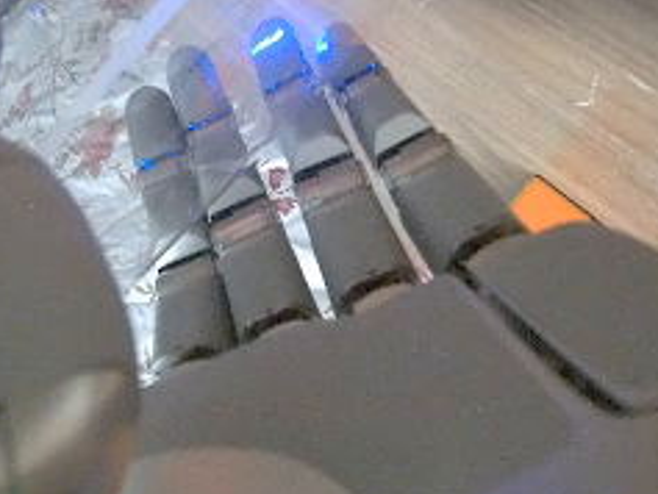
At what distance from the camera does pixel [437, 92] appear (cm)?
Around 25.8 cm
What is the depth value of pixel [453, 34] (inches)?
Around 8.3 in
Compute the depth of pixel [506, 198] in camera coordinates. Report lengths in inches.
Around 11.5 in
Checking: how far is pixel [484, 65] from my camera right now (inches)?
Around 8.3 in
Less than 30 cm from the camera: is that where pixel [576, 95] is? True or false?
True
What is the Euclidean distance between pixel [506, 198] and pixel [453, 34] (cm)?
Around 10.0 cm
